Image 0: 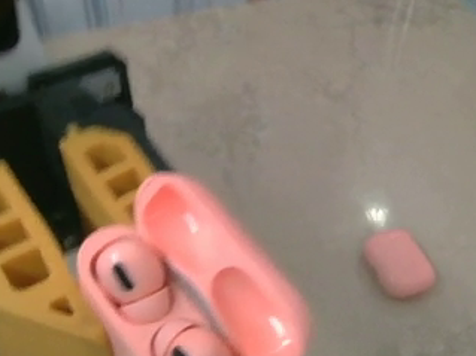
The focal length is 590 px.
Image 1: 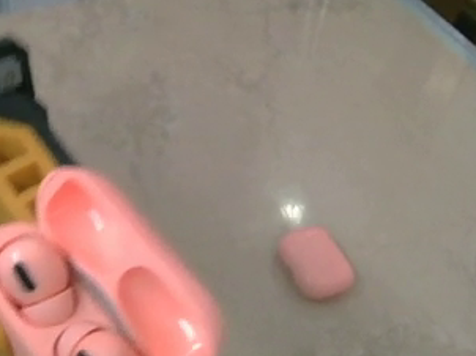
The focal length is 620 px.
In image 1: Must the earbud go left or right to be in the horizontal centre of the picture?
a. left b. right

b

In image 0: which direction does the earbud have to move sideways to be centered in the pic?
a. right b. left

a

